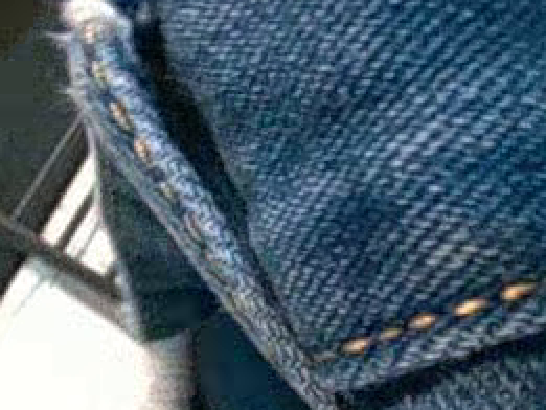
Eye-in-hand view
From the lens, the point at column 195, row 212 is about 7.3 cm away.
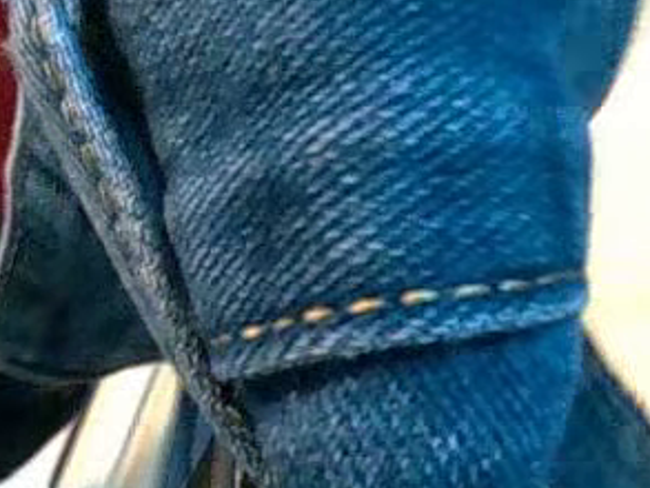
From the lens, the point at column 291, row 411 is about 6.0 cm away.
